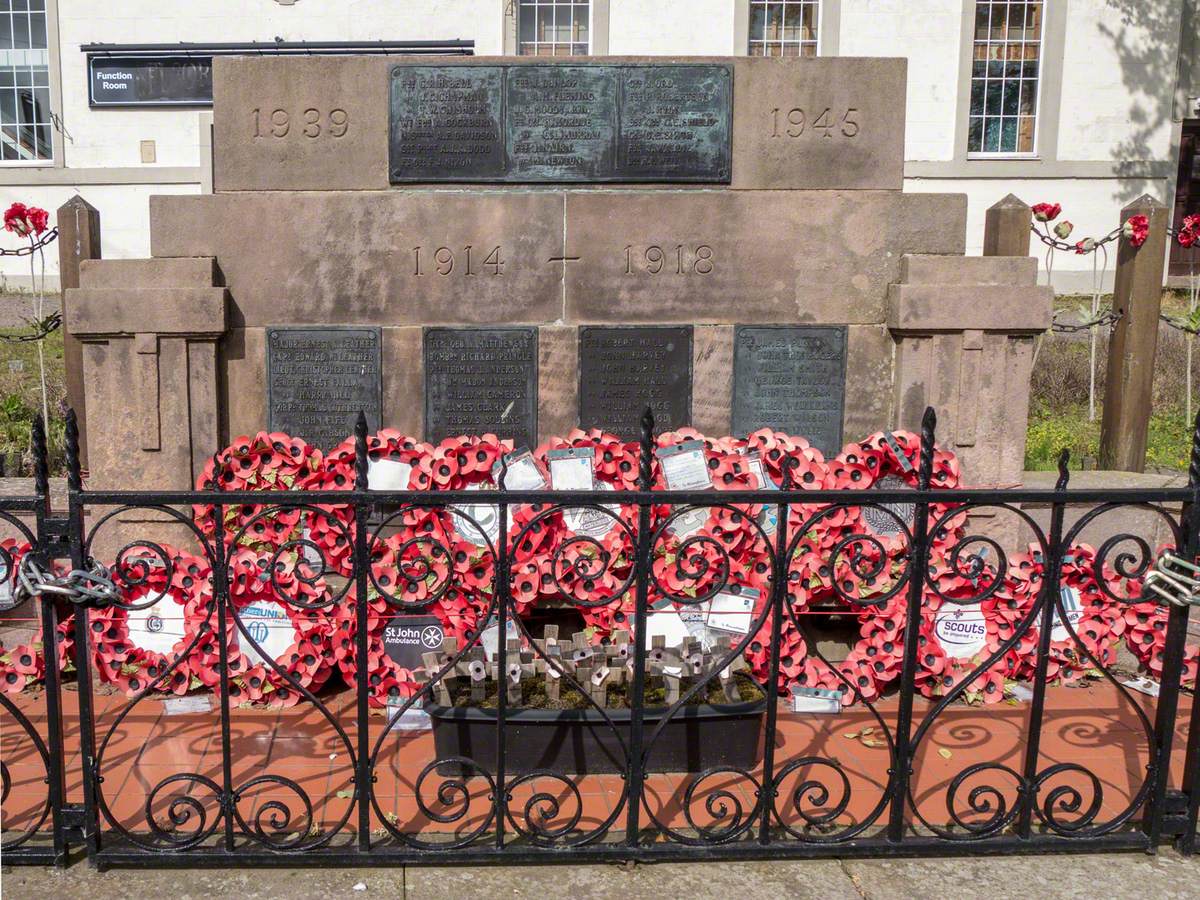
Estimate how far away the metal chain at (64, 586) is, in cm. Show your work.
Edge pixels: (18, 575), (118, 588)
Actual size ~ 29.7 cm
Size in the image = sqrt((118 - 18)**2 + (588 - 575)**2) = 101 px
Focal length ~ 1070 px
Distance from the camera = focal length * actual size / size in the image = 1070 * 29.7 / 101 = 314.6 cm
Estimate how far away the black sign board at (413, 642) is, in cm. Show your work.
Edge pixels: (381, 637), (444, 637)
Actual size ~ 29.0 cm
Size in the image = 444 - 381 = 63 px
Distance from the camera = focal length * actual size / size in the image = 1070 * 29.0 / 63 = 492.5 cm
